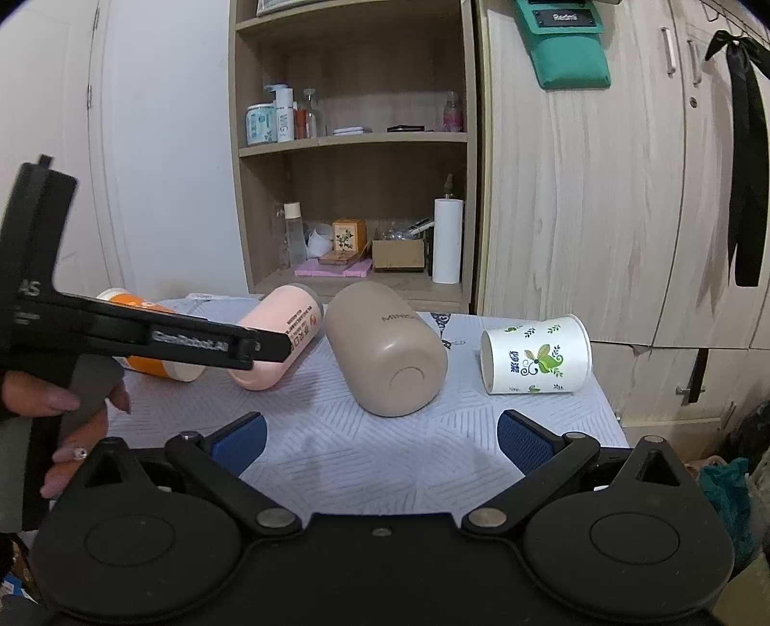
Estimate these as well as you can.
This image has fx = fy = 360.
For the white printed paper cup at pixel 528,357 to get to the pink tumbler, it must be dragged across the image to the left.
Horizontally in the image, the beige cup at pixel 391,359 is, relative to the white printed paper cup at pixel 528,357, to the left.
